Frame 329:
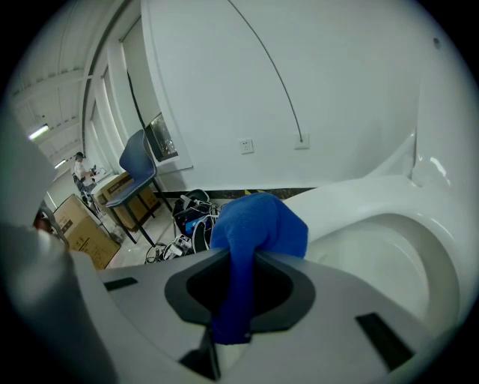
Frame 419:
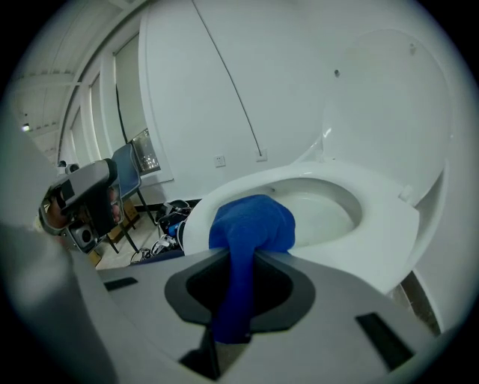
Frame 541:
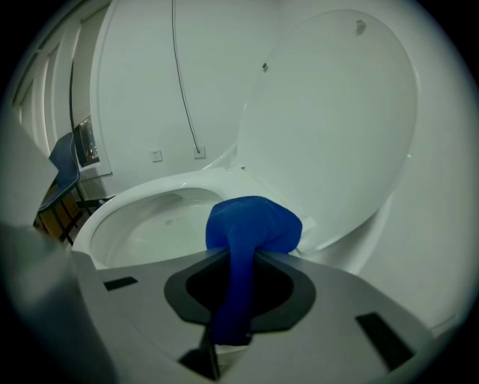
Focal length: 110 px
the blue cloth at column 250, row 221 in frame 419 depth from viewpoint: 10.4 cm
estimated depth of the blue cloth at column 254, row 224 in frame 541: 10.4 cm
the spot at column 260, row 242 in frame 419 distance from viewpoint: 10.0 cm
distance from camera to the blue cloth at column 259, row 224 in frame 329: 10.4 cm
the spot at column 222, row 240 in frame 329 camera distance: 10.3 cm
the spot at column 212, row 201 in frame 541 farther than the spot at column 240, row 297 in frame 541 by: 26.2 cm
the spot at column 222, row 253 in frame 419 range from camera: 8.8 cm
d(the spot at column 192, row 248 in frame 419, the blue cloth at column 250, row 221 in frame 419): 10.5 cm
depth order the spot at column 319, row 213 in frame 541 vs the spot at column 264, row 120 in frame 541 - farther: The spot at column 264, row 120 in frame 541
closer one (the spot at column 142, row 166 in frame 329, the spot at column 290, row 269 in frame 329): The spot at column 290, row 269 in frame 329
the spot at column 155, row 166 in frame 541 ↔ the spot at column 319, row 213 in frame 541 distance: 103.5 cm
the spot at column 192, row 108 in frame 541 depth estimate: 61.5 cm
